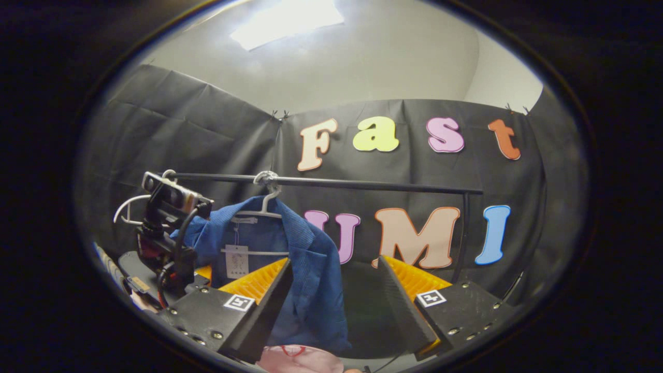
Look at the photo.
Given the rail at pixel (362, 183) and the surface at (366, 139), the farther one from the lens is the surface at (366, 139).
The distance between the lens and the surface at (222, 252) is 22.4 cm.
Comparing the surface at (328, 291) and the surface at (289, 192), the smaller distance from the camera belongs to the surface at (328, 291).
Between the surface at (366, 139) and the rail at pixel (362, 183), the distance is 56.2 cm.
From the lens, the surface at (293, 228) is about 32.2 cm away.
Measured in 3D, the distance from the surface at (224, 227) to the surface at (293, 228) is 14.1 cm.
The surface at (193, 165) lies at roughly 57.9 cm from the camera.
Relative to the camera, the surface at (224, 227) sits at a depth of 22.9 cm.
